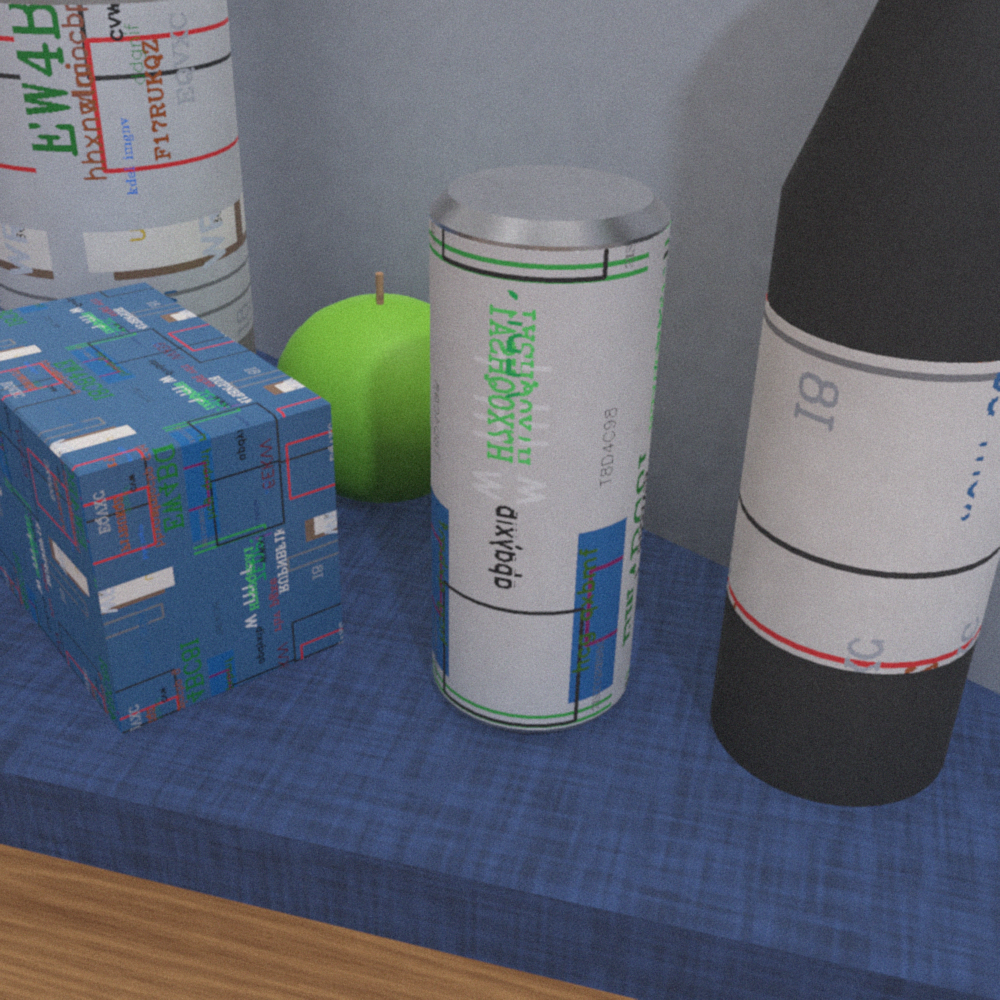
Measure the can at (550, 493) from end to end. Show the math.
True size ≈ 13.8 cm
Edge pixels: (550, 165), (550, 732)
Size in pixels = 732 − 165 = 567 px
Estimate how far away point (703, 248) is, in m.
0.35
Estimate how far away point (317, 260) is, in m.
0.48
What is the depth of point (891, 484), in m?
0.25
